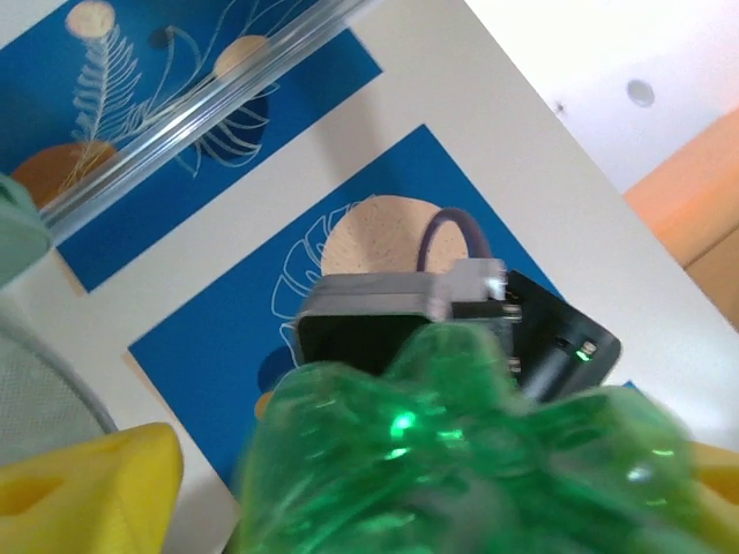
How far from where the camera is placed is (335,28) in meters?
0.75

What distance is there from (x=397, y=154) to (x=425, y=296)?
0.66m

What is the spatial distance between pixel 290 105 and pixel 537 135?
416mm

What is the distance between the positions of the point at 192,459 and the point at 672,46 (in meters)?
2.27

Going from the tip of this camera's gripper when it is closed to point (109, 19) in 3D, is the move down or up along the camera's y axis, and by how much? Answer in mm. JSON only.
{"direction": "up", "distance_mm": 331}

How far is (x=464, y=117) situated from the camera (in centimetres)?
75.8

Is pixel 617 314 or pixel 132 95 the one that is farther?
pixel 617 314

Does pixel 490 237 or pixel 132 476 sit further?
pixel 490 237

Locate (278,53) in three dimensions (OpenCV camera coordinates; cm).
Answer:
(-14.8, -36.2, 73.3)

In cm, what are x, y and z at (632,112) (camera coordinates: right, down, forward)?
(107.6, -67.2, 184.6)

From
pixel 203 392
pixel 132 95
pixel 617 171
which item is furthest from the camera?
pixel 617 171

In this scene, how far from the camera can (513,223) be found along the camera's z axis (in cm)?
74.7

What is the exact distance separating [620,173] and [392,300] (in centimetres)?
202.4

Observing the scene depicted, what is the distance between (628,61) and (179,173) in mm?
1904

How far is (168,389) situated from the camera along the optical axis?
730 millimetres

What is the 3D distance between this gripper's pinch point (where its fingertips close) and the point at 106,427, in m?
0.31

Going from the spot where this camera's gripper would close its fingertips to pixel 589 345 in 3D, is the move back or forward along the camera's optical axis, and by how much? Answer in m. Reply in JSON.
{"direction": "forward", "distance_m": 0.106}

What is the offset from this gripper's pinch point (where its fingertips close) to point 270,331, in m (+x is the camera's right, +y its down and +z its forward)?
(-0.162, 0.055, 0.642)

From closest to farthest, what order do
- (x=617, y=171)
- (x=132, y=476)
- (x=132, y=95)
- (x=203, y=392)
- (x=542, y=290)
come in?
(x=132, y=476) < (x=542, y=290) < (x=132, y=95) < (x=203, y=392) < (x=617, y=171)

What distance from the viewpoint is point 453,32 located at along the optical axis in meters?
0.76

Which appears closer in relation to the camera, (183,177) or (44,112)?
(44,112)

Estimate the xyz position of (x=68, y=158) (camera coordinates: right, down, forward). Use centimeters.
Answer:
(-44.0, -17.2, 65.7)

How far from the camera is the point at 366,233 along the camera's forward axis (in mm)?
746

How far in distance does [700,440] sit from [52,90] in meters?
1.05

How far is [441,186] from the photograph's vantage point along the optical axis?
0.75m

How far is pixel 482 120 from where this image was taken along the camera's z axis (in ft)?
2.48

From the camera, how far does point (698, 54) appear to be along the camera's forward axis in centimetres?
184.9
